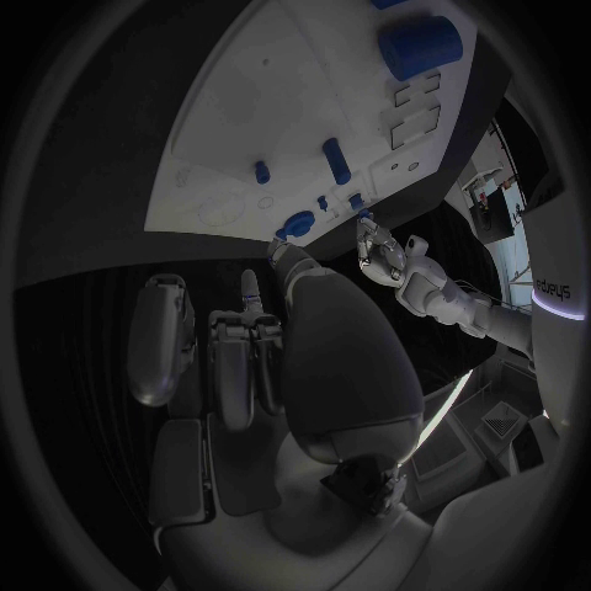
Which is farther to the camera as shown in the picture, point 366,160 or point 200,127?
point 366,160

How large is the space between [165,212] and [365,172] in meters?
0.278

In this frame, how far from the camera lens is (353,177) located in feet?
0.727

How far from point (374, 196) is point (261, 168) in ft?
0.905

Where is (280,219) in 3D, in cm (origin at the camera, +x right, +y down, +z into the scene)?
(-1.8, -10.4, 27.7)

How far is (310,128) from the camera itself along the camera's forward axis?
115 mm

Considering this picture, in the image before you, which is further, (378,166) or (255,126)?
(378,166)

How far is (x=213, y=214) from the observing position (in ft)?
0.639

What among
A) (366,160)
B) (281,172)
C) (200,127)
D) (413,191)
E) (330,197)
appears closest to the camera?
(200,127)

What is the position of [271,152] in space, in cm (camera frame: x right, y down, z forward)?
(-1.7, -10.1, 12.6)

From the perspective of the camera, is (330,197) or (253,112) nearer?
(253,112)

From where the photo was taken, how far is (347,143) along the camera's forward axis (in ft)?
0.464

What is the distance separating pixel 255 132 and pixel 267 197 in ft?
0.351

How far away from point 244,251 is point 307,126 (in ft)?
0.887

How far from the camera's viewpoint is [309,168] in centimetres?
16.2

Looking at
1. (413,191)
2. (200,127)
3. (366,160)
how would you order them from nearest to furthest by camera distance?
(200,127)
(366,160)
(413,191)

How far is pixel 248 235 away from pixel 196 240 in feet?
0.304

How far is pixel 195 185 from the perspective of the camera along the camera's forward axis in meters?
0.138

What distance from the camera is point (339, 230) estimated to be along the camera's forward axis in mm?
452

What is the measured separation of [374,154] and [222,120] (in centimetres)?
19.8

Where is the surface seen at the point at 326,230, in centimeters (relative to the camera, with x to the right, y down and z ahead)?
(9.4, -13.2, 41.4)

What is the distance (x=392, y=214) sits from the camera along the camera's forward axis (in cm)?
46.4

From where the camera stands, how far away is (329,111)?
103 mm
